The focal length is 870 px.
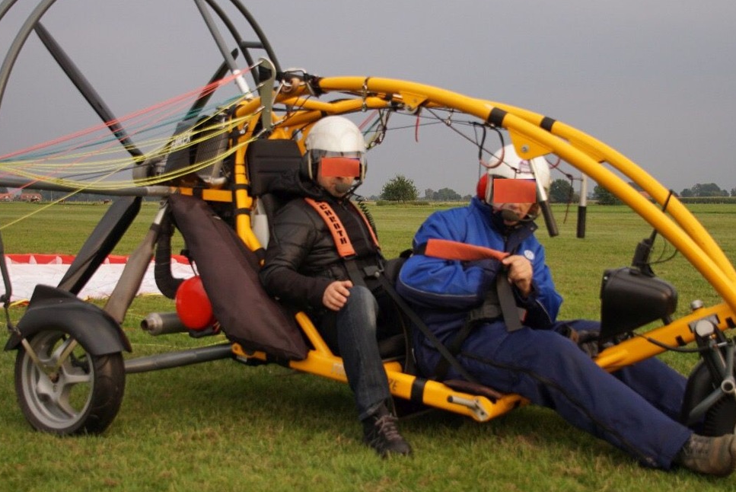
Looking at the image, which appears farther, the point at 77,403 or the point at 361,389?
the point at 77,403

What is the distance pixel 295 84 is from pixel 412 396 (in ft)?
7.22

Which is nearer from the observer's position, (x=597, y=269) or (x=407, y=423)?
(x=407, y=423)

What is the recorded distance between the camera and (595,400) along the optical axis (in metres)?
4.31

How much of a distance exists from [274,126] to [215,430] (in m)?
2.13

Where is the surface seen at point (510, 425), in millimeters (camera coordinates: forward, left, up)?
(5220, -854, -1076)

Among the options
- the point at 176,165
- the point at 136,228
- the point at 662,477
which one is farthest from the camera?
the point at 136,228

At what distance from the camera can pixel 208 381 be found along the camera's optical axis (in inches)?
256

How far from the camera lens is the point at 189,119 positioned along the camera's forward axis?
237 inches

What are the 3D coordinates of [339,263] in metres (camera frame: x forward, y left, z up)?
(5.34, 0.18, -0.11)

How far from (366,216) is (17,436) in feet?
8.11

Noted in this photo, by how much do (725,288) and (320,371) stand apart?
2.27m

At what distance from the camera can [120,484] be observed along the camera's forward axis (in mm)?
4235

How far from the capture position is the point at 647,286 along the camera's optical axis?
4431 mm

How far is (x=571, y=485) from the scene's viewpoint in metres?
4.13

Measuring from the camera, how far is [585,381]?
14.2 feet

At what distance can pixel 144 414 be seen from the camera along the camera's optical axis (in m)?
5.53

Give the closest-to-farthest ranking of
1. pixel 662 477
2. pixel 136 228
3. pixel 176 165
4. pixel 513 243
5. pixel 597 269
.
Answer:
pixel 662 477, pixel 513 243, pixel 176 165, pixel 597 269, pixel 136 228

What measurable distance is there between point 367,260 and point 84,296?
6.11m

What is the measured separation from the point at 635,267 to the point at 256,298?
2146 mm

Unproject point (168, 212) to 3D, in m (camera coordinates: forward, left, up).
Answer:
(5.66, 1.29, 0.22)

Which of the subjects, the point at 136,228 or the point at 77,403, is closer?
the point at 77,403

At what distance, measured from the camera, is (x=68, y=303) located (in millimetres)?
5296
